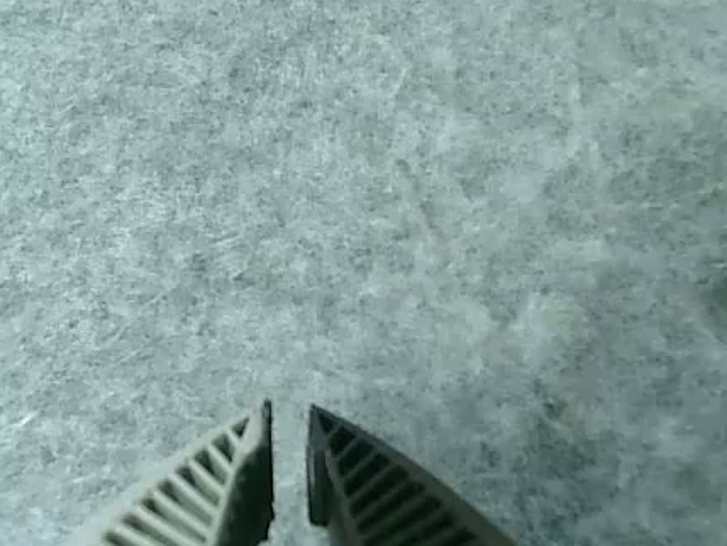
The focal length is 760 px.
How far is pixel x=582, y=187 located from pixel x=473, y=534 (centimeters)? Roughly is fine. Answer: ~8 cm
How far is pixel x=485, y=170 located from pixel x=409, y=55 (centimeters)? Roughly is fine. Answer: ~3 cm
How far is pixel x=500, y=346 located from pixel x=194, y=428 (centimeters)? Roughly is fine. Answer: ~6 cm
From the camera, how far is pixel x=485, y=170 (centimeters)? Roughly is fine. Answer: ~16 cm
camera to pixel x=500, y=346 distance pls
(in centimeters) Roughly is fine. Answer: ~15 cm
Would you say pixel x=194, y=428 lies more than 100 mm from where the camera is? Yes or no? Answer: Yes
